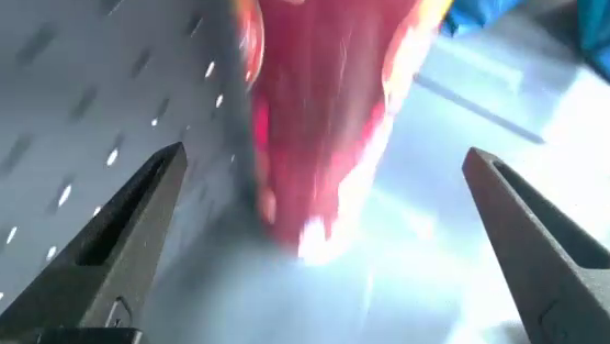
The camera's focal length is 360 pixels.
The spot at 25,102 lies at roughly 10cm from the camera.
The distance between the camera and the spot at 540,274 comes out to 9cm.
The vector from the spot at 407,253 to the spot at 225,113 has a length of 15cm.
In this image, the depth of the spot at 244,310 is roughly 21cm.
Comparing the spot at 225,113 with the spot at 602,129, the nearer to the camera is the spot at 225,113.
